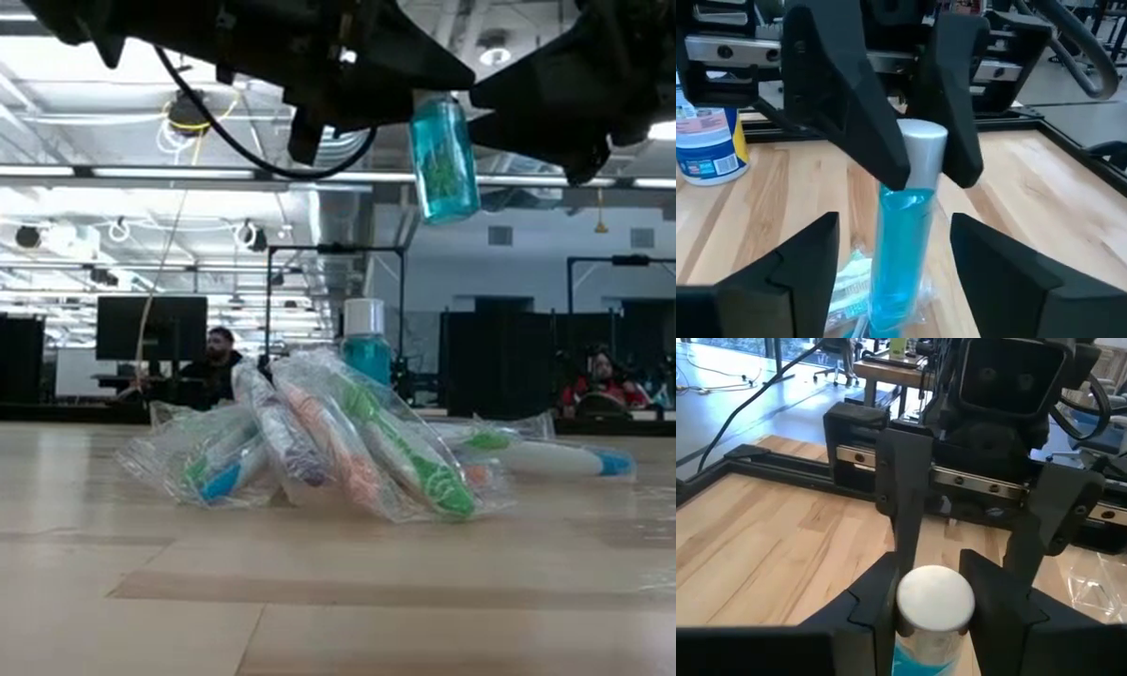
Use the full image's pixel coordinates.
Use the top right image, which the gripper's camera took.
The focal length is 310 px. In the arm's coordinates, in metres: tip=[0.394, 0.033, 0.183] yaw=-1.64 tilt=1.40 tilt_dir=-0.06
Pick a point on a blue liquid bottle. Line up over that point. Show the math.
Blue liquid bottle: at (904, 238)
Going straight down, the gripper lands at: (896, 225)
Gap right in the picture ≈ 0.004 m
Gap up in the picture ≈ 0.002 m
Picture right, in the arm's axes = (cos(yaw), sin(yaw)) = (cos(-1.64), sin(-1.64)) = (-0.069, -0.998)
Picture up, in the arm's axes = (-sin(yaw), cos(yaw)) = (0.998, -0.069)
Move = gap right · picture right + gap up · picture up = 0.004 · (-0.069, -0.998) + 0.002 · (0.998, -0.069) = (0.002, -0.004) m
Target = tip + move = (0.394, 0.033) + (0.002, -0.004) = (0.396, 0.029) m
Distance to move = √(0.002² + (-0.004)²) = 0.004 m
Lined up before the move (within 0.02 m)? 0.004 < 0.02, so yes
